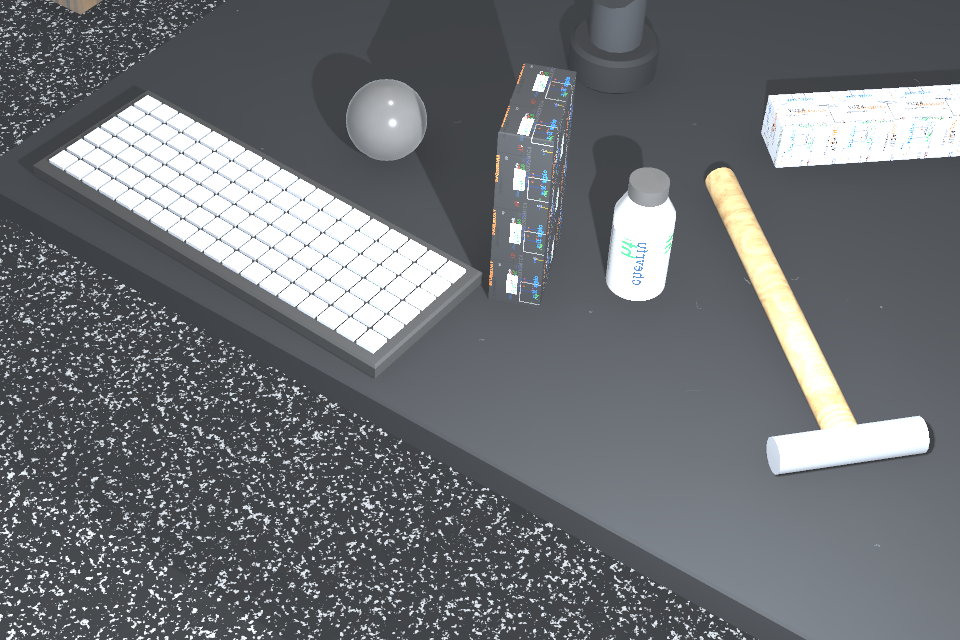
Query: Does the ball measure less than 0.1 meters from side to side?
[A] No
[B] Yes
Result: B
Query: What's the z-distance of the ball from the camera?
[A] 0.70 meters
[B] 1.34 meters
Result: B
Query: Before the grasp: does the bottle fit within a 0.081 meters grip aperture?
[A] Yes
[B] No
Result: A
